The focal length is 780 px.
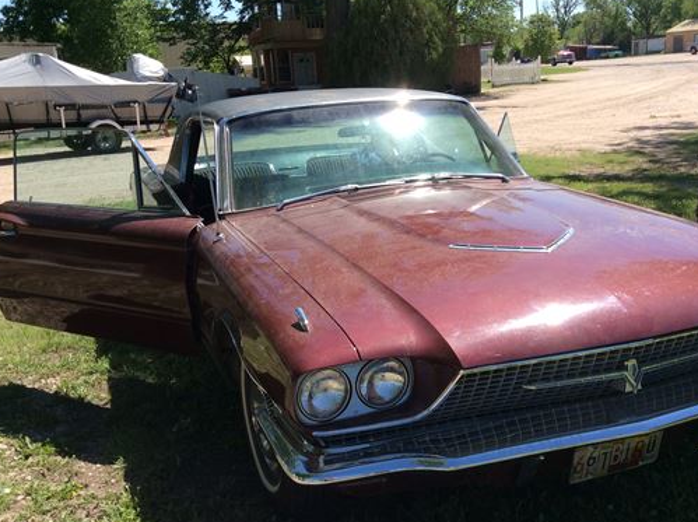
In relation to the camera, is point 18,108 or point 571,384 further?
point 18,108

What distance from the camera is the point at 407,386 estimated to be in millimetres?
2292

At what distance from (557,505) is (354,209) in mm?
1489

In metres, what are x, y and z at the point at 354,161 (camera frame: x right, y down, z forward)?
(0.03, -0.49, 3.86)

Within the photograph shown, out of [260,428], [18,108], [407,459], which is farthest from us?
[18,108]

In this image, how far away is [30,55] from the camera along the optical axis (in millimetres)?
18486

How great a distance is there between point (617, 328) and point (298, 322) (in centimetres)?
96

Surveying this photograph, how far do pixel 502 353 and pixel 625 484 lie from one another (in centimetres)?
119

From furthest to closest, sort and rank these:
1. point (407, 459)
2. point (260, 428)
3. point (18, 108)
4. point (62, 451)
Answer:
1. point (18, 108)
2. point (62, 451)
3. point (260, 428)
4. point (407, 459)

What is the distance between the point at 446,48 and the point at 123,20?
13376 millimetres

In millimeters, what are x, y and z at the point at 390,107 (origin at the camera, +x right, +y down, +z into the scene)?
(221, -807, 4085)

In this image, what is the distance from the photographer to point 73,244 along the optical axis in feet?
12.8

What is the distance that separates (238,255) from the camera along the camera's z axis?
303 centimetres

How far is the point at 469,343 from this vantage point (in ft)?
7.30

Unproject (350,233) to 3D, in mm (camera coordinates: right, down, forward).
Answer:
(6, -112, 3110)

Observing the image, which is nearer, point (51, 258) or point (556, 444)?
point (556, 444)

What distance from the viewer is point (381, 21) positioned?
27656 mm

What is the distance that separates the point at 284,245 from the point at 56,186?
75.0 inches

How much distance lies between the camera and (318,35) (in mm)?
39619

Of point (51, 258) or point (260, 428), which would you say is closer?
point (260, 428)

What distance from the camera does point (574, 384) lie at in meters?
2.35

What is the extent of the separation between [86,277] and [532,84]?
4097 centimetres

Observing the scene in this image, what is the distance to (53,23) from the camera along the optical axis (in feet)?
111
